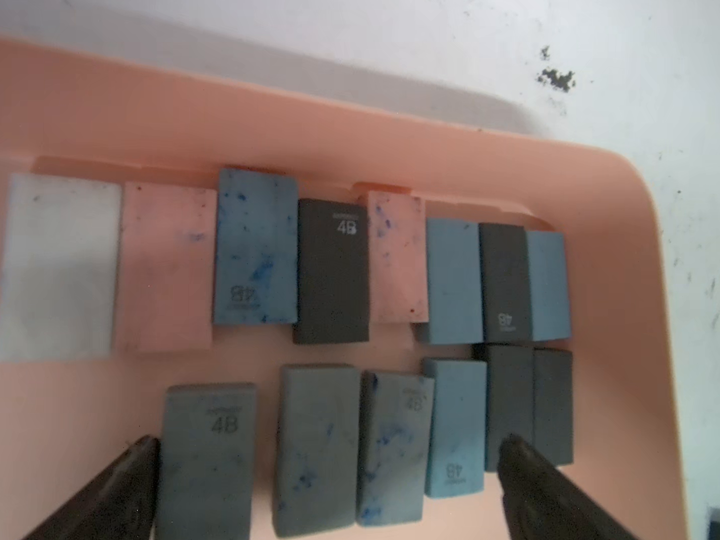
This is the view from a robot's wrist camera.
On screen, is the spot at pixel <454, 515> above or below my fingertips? below
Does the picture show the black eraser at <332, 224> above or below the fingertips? above
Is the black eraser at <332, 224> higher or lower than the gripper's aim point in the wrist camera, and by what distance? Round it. up: 2 inches
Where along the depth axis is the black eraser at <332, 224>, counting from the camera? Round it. around 4 inches
